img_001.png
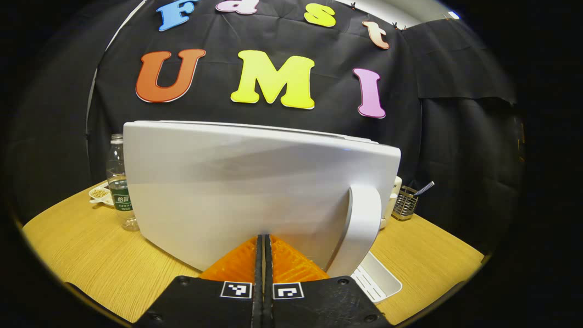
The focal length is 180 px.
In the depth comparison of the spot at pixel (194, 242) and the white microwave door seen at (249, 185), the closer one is the white microwave door seen at (249, 185).
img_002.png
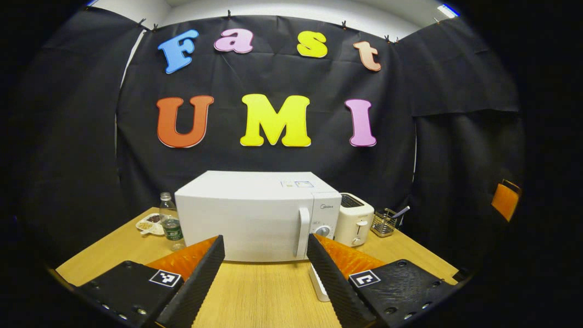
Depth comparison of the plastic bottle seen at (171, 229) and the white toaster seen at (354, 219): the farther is the white toaster.
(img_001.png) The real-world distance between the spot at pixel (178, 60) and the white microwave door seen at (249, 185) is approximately 74.9 cm.
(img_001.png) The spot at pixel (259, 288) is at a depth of 6.7 cm.
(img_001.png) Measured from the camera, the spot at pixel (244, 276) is 7.8 cm away.
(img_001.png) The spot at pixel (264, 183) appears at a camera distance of 13.0 cm.
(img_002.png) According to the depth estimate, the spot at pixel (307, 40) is 79.7 cm from the camera.
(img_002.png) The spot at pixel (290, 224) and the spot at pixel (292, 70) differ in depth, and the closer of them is the spot at pixel (290, 224).
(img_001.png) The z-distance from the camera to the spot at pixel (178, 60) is 48.8 cm.
